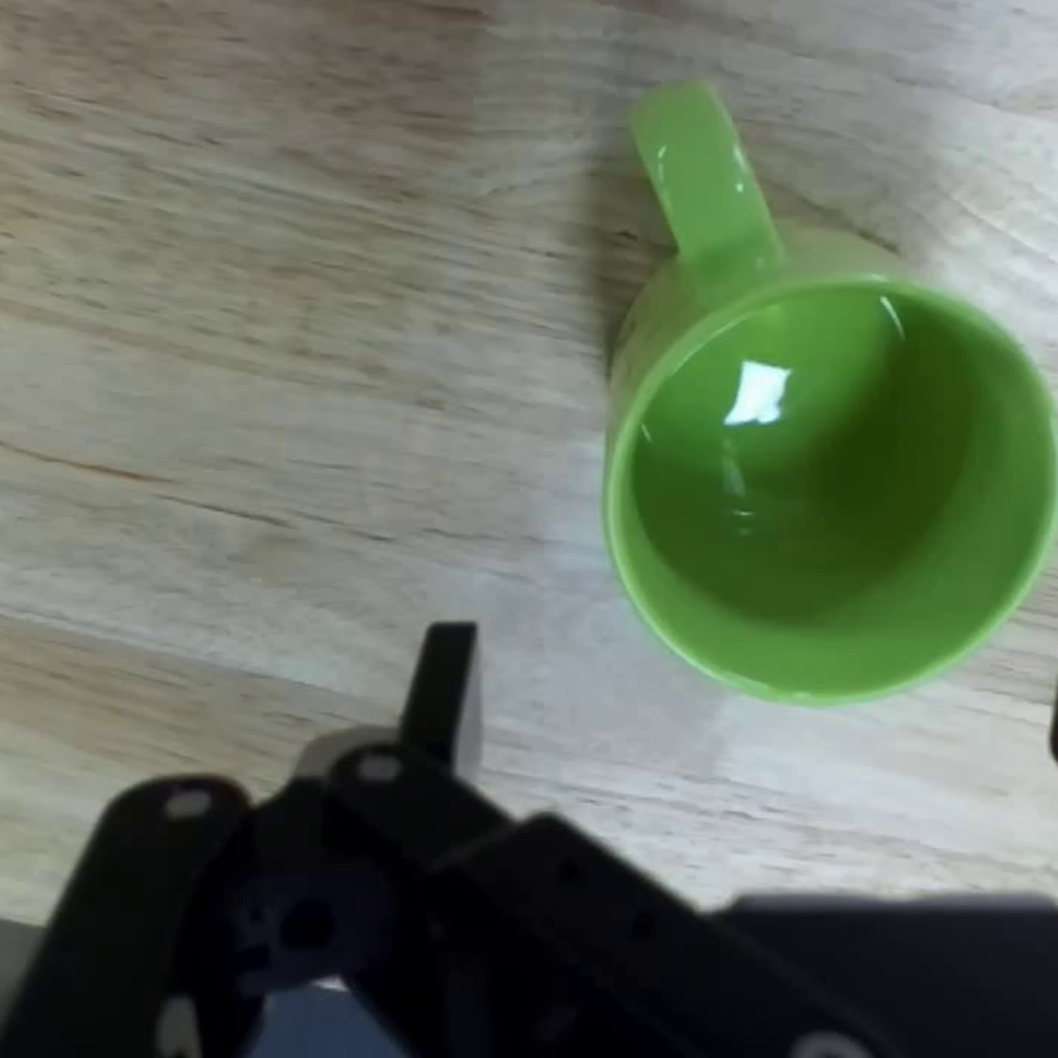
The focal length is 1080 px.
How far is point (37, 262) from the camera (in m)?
0.286
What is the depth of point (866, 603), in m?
0.241
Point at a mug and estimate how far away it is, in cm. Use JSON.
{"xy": [830, 472], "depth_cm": 28.7}
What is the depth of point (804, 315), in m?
0.274
